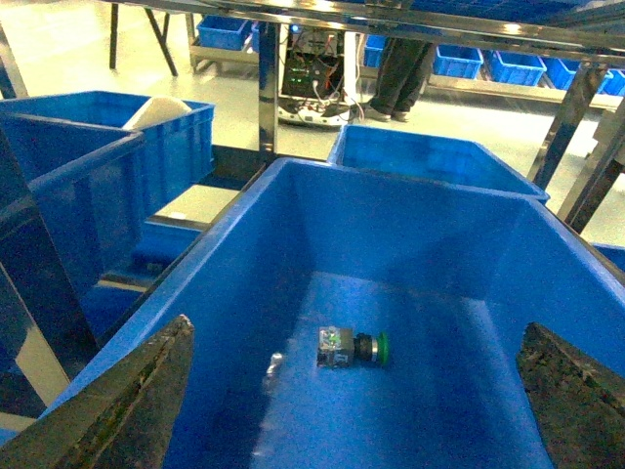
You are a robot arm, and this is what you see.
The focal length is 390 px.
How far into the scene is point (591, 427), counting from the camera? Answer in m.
0.074
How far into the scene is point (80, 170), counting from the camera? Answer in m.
0.434
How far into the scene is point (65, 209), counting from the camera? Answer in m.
0.427
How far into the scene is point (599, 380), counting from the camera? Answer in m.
0.074
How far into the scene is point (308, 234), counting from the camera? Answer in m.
0.584
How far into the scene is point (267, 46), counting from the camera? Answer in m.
0.836
